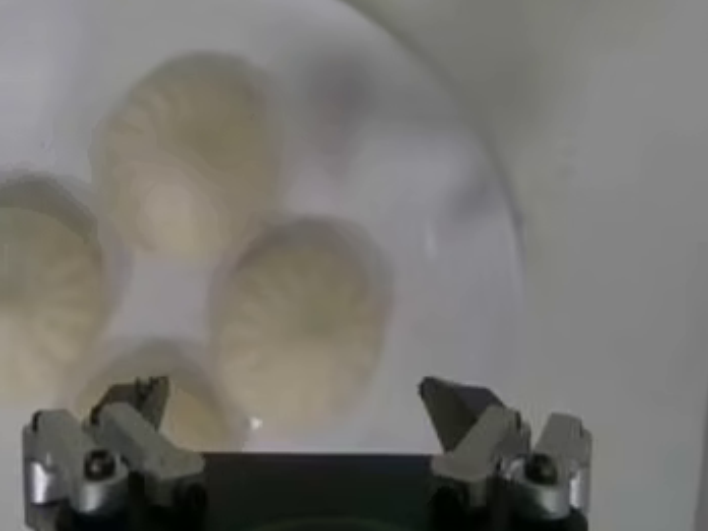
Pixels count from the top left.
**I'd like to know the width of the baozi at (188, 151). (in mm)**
Just about 84 mm.

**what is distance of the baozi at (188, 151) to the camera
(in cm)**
Estimated at 29.6 cm.

